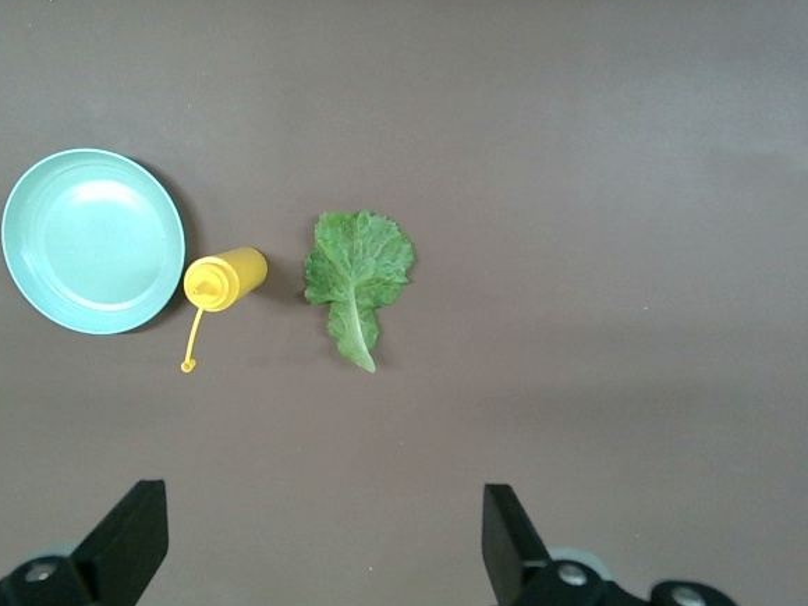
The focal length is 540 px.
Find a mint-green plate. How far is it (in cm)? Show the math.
Location: (94, 241)
Endpoints: (93, 149), (93, 333)
Size in the image = 333 - 149 = 184 px
Actual size ≈ 19.8 cm
Distance from the camera = focal length * actual size / size in the image = 540 * 19.8 / 184 = 58.1 cm
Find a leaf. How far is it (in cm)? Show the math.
Location: (360, 259)
Endpoints: (331, 335), (376, 215)
Size in the image = sqrt((376 - 331)^2 + (335 - 215)^2) = 128 px
Actual size ≈ 13.9 cm
Distance from the camera = focal length * actual size / size in the image = 540 * 13.9 / 128 = 58.6 cm
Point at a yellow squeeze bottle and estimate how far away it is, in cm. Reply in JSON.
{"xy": [218, 280], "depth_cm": 44.9}
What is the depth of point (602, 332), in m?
0.60
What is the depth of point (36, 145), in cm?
58.1
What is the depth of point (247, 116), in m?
0.57
